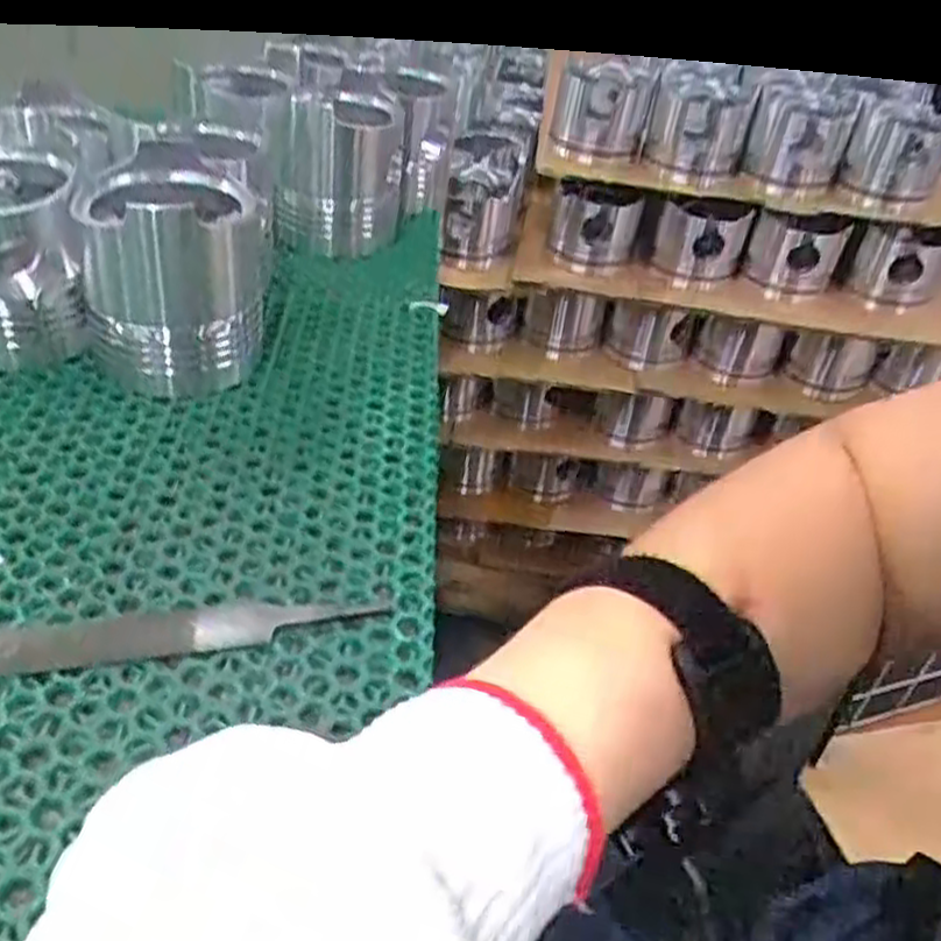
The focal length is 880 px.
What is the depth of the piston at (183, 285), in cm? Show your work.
Endpoints: (169, 143), (169, 399)
True size ≈ 12.9 cm
Size in the image = 399 − 143 = 256 px
Distance from the camera = focal length × true size ÷ size in the image = 880 × 12.9 ÷ 256 = 44.3 cm
